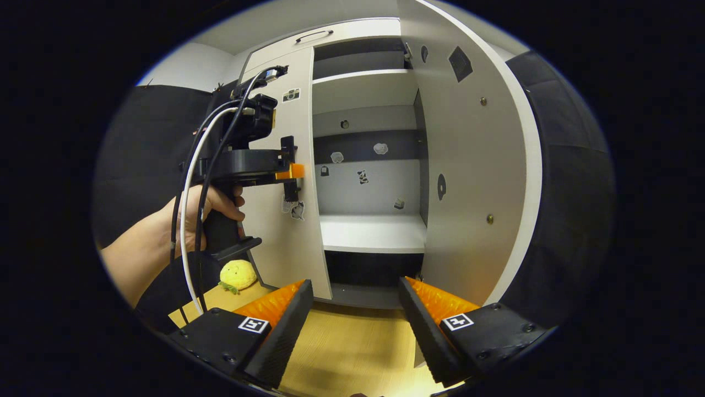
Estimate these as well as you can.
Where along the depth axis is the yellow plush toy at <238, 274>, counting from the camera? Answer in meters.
Looks like 0.460 meters.
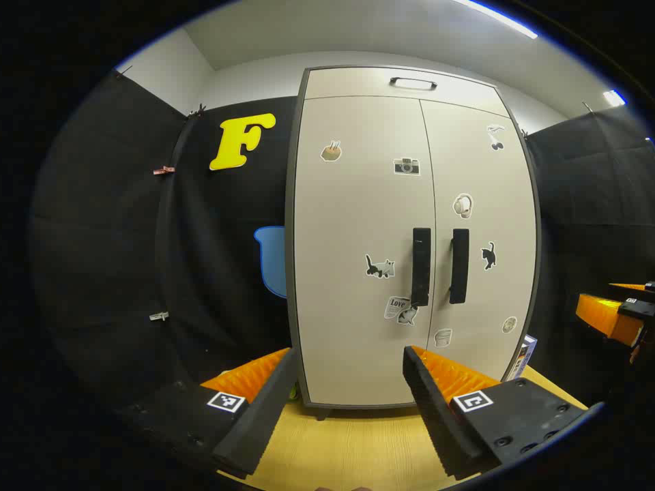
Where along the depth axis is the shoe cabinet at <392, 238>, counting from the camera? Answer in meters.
Looks like 0.359 meters.
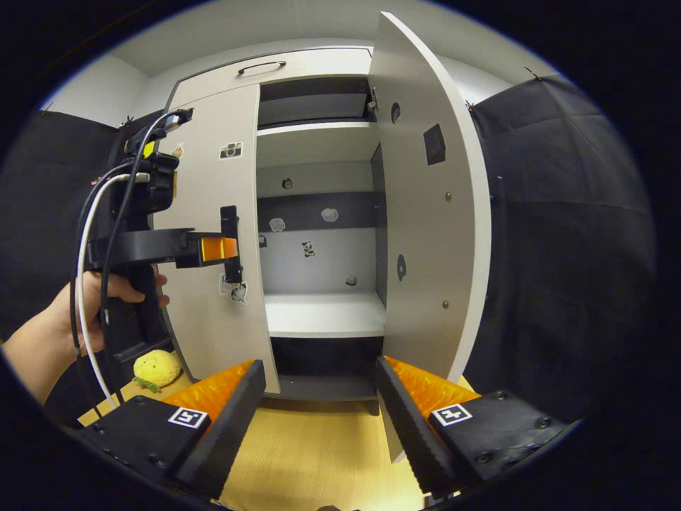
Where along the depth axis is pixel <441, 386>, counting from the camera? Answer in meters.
Looks like 0.095 meters.
